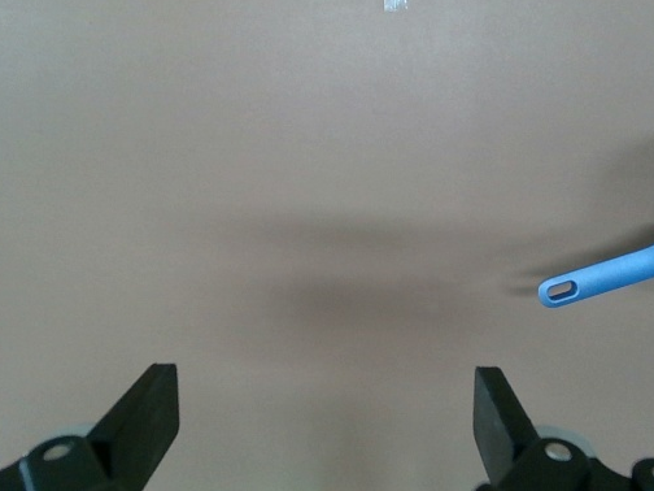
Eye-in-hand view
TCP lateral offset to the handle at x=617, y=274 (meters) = right by 0.247
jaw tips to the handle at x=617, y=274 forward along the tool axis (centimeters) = 29.5
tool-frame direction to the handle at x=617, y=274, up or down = down
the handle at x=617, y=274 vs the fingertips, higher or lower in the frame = higher
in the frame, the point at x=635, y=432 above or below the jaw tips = below
